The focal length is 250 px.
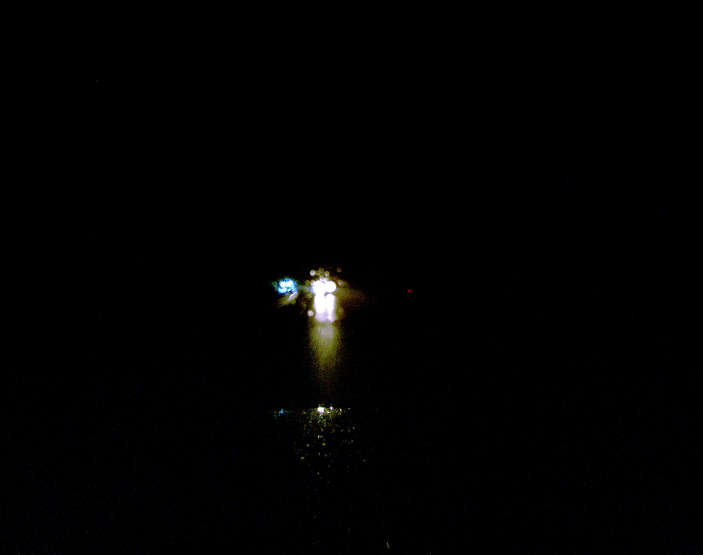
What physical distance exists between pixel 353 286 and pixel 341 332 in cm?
3598

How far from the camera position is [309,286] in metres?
52.5

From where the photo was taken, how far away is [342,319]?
1016cm

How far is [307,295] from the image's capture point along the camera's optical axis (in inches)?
1007

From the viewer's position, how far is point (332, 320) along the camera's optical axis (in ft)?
32.9

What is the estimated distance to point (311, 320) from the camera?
1025 cm

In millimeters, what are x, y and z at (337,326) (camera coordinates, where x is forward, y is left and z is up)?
(8823, 535, -1636)

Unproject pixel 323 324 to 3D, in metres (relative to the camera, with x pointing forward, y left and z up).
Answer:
(9.15, 1.09, -1.65)

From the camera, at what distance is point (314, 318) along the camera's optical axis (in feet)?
35.8

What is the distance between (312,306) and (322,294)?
12.3 m

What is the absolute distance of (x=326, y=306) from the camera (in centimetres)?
1531

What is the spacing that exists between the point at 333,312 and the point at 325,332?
462cm

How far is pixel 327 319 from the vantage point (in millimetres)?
10409

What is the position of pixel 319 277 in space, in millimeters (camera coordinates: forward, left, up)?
(59699, 7951, 660)

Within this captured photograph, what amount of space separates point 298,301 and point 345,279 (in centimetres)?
2585

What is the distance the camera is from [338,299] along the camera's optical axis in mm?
19703
